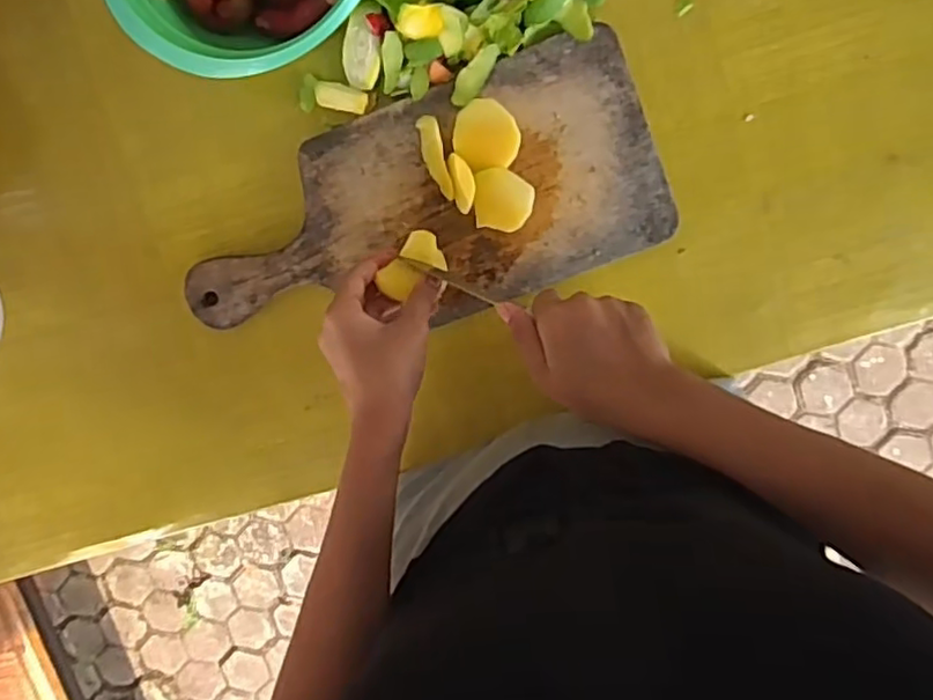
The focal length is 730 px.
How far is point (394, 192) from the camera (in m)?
0.55
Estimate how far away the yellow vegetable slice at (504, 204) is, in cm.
53.1
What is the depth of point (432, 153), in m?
0.53
